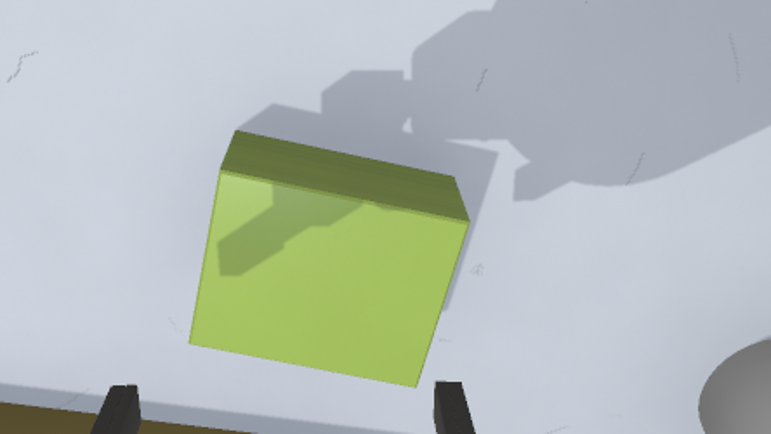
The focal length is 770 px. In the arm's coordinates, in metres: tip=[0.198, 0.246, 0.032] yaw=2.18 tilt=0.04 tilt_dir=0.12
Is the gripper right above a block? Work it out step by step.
Block: pixel (327, 259)
Going straight down, the gripper lands at: (297, 292)
Gap right in the image ≈ 0.008 m
Gap up in the image ≈ 0.010 m
Image right, in the arm's axes = (cos(yaw), sin(yaw)) = (cos(2.18), sin(2.18)) = (-0.572, 0.820)
Image up, in the arm's axes = (-sin(yaw), cos(yaw)) = (-0.820, -0.572)
Move = gap right * image right + gap up * image up = 0.008 * (-0.572, 0.820) + 0.010 * (-0.820, -0.572) = (-0.013, 0.001) m
Target = tip + move = (0.198, 0.246) + (-0.013, 0.001) = (0.185, 0.247) m
Length of the move = sqrt((-0.013)^2 + 0.001^2) = 0.013 m
Lined up (within 0.02 m)? 0.013 < 0.02, so yes
